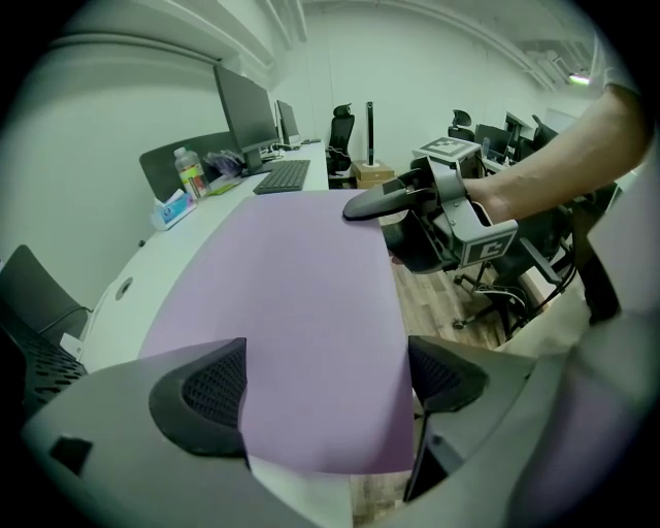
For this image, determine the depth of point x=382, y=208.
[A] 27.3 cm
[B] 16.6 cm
B
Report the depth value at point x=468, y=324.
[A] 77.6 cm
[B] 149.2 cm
A
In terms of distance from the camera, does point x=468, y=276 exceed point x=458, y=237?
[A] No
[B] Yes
B
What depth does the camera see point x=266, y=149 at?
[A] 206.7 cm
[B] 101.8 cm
B
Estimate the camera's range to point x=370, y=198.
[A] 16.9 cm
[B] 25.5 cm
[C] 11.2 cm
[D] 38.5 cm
A
